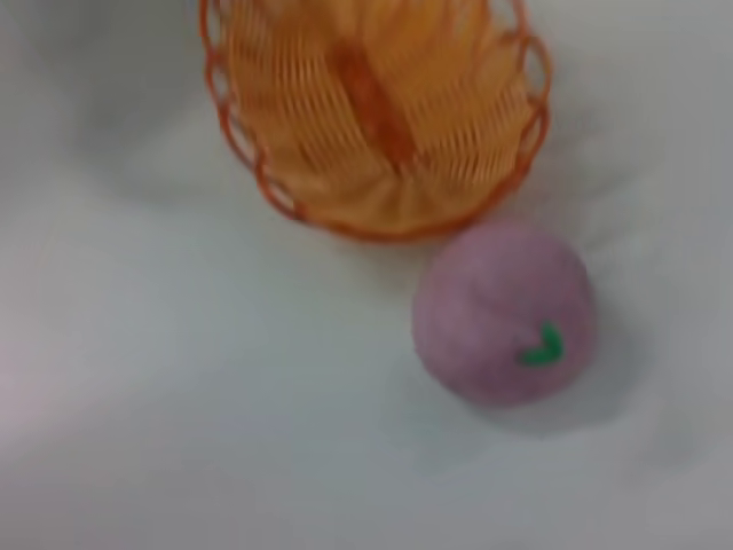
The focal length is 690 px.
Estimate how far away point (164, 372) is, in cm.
27.3
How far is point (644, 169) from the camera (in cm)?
27.9
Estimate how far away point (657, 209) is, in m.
0.272
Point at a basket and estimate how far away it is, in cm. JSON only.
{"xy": [372, 109], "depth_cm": 29.9}
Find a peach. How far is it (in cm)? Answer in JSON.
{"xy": [505, 312], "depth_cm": 21.9}
